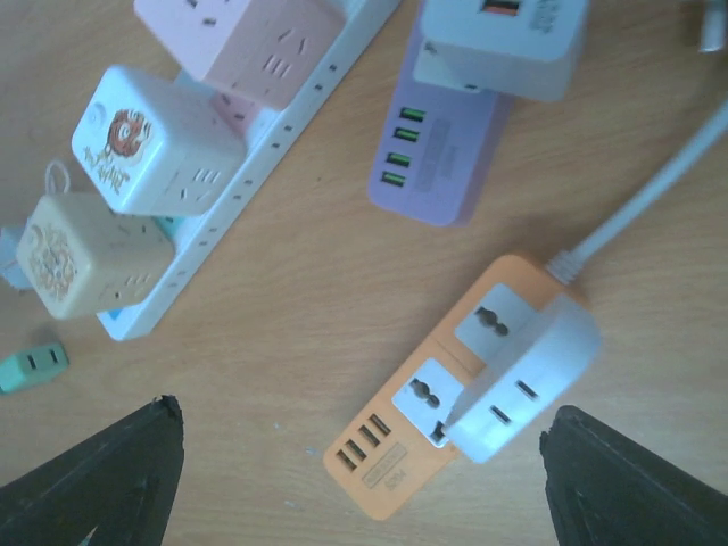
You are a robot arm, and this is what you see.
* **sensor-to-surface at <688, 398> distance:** 197 mm.
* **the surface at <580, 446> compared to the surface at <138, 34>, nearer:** The surface at <580, 446>.
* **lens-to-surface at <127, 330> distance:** 318 mm.
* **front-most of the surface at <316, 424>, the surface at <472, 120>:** The surface at <472, 120>.
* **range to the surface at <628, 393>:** 207 mm.
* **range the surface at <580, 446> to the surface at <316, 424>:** 229 mm.
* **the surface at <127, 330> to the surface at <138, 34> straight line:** 217 mm.
